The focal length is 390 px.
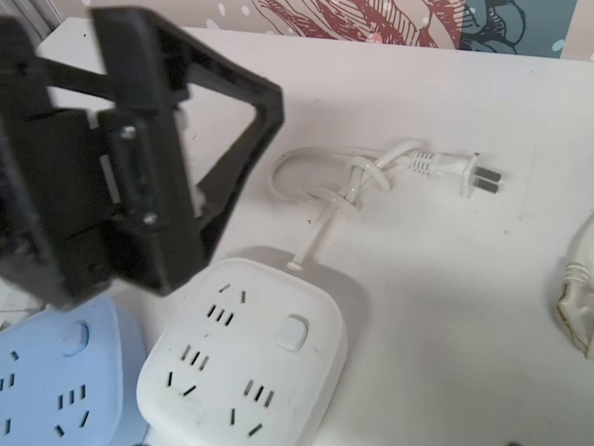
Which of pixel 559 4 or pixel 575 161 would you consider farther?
pixel 559 4

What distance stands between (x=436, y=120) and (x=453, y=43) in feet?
0.375

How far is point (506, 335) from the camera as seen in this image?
0.689ft

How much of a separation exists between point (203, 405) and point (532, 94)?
30.9 centimetres

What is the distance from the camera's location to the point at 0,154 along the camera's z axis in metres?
0.092

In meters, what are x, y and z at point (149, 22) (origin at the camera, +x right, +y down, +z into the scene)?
(-0.033, -0.043, 0.094)

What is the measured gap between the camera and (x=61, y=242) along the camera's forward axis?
0.101 m

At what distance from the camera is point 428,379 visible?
0.208 metres

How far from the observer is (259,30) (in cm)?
45.6

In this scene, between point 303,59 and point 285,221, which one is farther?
point 303,59

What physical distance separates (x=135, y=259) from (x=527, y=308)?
0.207m

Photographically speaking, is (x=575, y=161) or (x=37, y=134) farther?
(x=575, y=161)

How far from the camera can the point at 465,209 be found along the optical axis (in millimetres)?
258

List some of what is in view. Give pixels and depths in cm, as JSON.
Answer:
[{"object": "pale blue socket block", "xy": [40, 410], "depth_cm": 22.0}, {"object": "white rounded-square socket block", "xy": [246, 373], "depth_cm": 20.2}, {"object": "tabletop", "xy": [434, 441], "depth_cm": 19.1}, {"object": "white two-pin plug", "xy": [474, 177], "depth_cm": 24.9}]

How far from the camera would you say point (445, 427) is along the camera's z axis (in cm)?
19.4

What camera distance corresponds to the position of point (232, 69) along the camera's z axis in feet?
0.431

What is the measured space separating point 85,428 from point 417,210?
22.8 centimetres

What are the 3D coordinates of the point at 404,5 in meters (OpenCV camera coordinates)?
(0.102, -0.190, 0.370)
